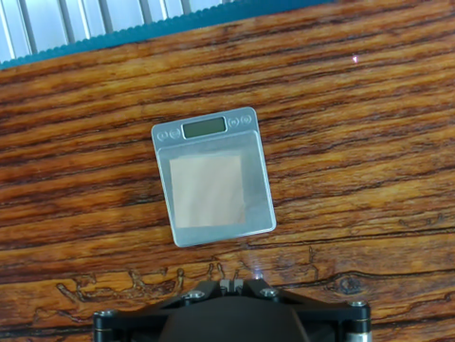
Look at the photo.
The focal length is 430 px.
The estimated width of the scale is 10.4 cm.
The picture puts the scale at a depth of 42.3 cm.
